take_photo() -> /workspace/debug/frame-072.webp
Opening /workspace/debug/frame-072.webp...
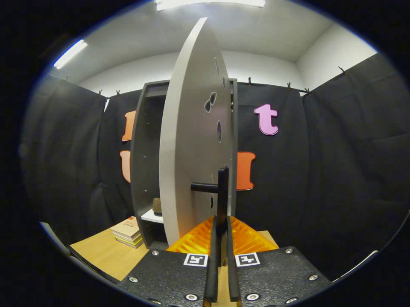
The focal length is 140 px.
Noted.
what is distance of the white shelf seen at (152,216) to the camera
471 millimeters
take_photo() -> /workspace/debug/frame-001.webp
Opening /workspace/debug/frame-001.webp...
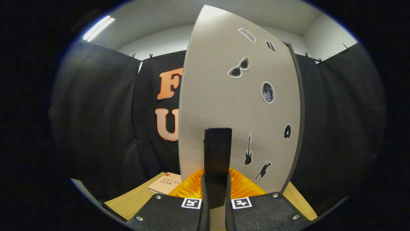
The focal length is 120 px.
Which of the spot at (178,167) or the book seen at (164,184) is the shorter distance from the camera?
the book seen at (164,184)
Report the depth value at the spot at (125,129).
858 millimeters
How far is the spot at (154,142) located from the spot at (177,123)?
312 millimeters
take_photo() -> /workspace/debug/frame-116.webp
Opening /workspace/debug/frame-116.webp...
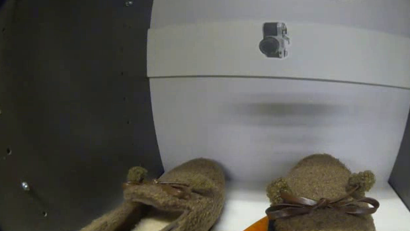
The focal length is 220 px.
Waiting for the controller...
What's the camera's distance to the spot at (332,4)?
180 millimeters
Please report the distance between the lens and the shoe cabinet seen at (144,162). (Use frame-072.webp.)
556 millimeters
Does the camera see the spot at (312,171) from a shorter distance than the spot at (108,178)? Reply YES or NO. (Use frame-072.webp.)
YES
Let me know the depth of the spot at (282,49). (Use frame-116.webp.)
213 millimeters
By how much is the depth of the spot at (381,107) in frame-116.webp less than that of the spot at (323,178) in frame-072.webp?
471 millimeters
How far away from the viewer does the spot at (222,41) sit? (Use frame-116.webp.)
233 millimeters
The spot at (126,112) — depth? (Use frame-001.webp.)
893 millimeters
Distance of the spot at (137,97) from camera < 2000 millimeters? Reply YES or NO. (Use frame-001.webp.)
YES
